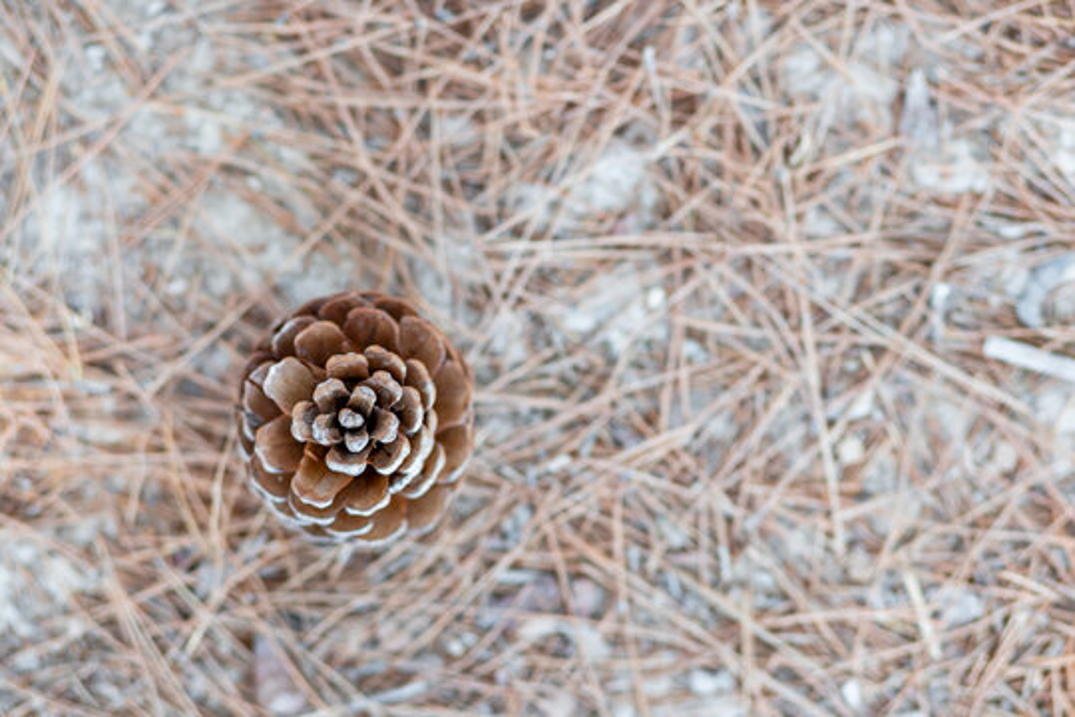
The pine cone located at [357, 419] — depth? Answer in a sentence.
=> The camera depth at the pine cone located at [357, 419] is 0.244 meters.
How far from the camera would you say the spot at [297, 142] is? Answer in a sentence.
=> The picture puts the spot at [297, 142] at a depth of 0.324 meters.
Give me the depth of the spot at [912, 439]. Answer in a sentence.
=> The camera's distance to the spot at [912, 439] comes out to 0.328 meters.
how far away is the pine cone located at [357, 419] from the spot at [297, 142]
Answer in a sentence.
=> The distance separating the spot at [297, 142] and the pine cone located at [357, 419] is roughly 0.120 meters.
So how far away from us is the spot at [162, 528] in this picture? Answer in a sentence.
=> The camera sees the spot at [162, 528] at a depth of 0.323 meters.
